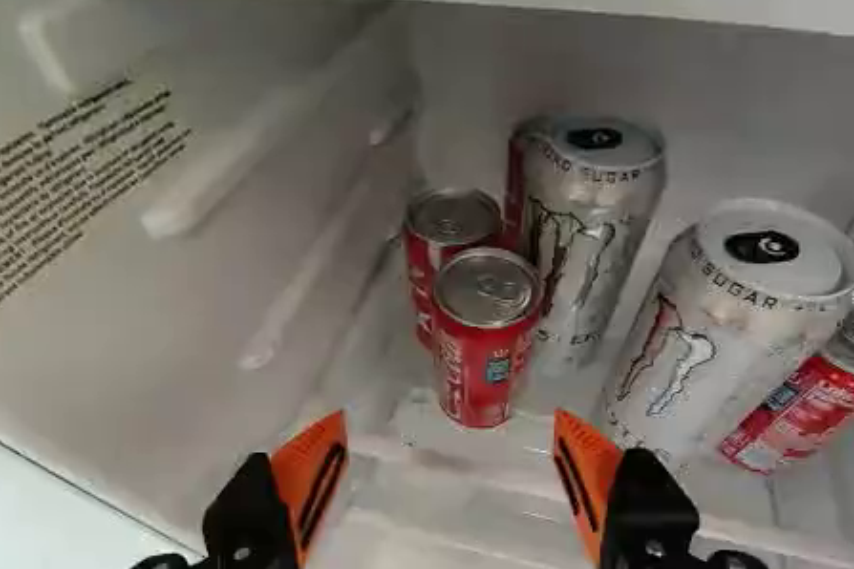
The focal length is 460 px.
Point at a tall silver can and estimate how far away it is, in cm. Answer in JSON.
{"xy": [589, 210], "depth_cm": 21.4}
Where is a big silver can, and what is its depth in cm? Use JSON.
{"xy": [736, 327], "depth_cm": 16.1}
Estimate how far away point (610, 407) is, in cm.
24.4
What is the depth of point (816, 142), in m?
0.34
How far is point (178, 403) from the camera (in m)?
0.19
